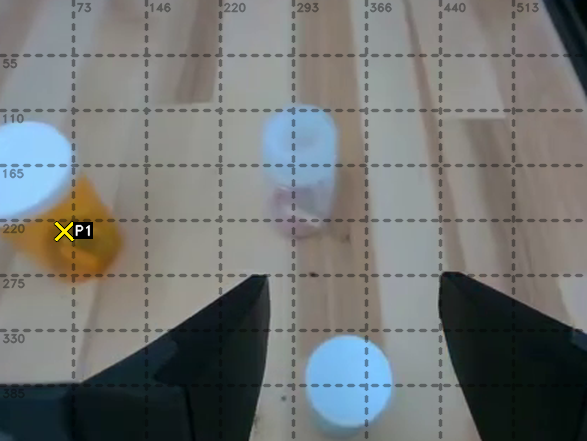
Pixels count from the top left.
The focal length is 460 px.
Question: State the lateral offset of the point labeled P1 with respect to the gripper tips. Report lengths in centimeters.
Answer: 10.9 to the left

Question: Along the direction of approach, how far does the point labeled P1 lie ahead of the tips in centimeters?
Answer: 7.4

